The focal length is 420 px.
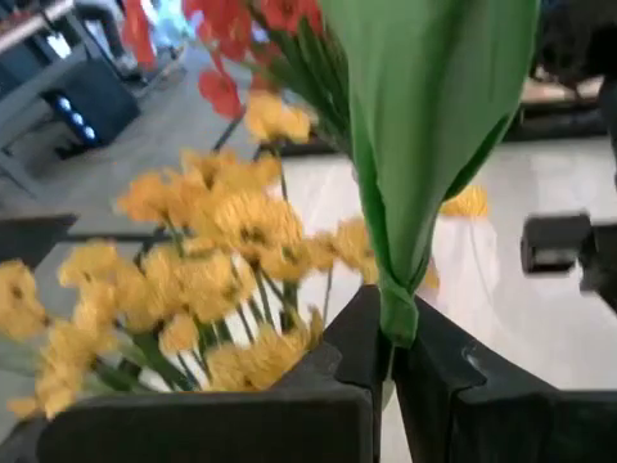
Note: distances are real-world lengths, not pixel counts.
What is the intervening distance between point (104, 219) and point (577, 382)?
2.423m

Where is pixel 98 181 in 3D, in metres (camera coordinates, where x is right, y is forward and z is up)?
(-1.304, 2.723, 0.309)

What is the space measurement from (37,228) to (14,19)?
4.389ft

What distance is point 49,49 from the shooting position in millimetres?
2910

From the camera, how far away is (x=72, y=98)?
9.654 ft

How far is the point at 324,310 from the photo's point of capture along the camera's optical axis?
444 millimetres

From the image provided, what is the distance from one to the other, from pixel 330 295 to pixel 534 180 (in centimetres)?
26.8

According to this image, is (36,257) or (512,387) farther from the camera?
(36,257)

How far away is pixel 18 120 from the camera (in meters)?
2.803

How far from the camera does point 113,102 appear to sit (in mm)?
3216

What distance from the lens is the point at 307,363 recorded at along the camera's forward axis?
0.067 m

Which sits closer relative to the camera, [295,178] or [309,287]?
[309,287]

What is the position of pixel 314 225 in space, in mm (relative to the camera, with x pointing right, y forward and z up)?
(9, 547, 8)

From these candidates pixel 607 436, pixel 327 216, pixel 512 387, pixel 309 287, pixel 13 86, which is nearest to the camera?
pixel 607 436

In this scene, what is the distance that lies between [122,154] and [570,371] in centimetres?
301.8

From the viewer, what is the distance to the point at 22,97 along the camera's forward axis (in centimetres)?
276.4

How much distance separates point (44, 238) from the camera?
2418mm

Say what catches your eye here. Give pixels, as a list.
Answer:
- yellow sprays (201, 245)
